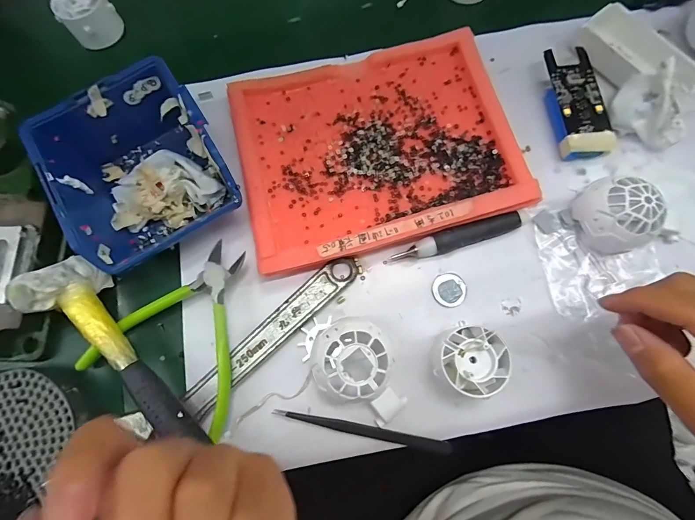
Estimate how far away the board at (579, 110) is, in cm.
31.2
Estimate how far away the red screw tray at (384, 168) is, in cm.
30.0
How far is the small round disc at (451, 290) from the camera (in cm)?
28.6
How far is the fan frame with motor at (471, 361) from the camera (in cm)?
25.7
